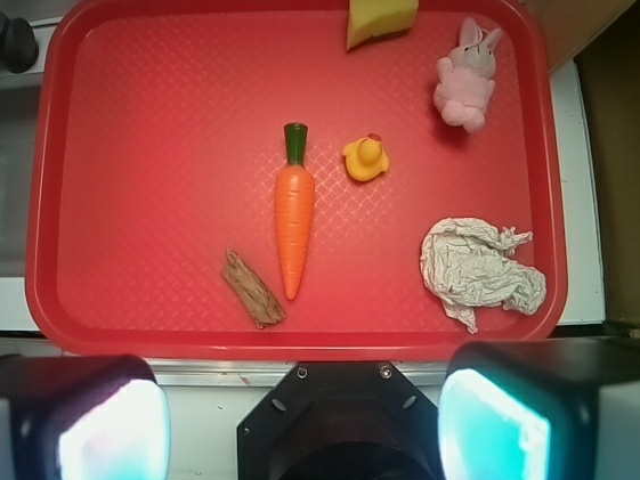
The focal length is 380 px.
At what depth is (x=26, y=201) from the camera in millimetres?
291

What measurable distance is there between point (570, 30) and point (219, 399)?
39.1cm

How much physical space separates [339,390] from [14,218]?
0.301m

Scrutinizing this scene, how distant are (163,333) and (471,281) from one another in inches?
9.13

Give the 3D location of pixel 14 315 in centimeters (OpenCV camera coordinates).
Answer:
(-25.3, 6.3, 28.1)

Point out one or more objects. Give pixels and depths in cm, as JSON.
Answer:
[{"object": "carrot", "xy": [294, 213], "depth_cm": 27.6}, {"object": "brown wood chunk", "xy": [253, 289], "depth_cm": 27.8}, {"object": "paper", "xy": [477, 269], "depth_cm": 26.9}, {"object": "duck", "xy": [365, 157], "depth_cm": 28.4}, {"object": "yellow sponge", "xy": [380, 11], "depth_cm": 28.9}, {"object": "pink bunny", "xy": [468, 78], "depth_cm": 28.2}]

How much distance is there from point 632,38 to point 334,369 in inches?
12.77

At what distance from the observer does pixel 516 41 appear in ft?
1.022

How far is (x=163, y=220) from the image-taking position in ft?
0.958

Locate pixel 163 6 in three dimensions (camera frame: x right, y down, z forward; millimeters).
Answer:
(-134, -203, 306)

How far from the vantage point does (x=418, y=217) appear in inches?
11.72

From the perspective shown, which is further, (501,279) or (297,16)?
(297,16)

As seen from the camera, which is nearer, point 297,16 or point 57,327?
point 57,327

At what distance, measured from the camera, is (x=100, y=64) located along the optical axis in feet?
0.995

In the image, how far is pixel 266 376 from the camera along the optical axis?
282 millimetres

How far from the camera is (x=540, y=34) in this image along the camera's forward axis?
304 millimetres

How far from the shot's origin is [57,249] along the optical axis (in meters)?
0.287
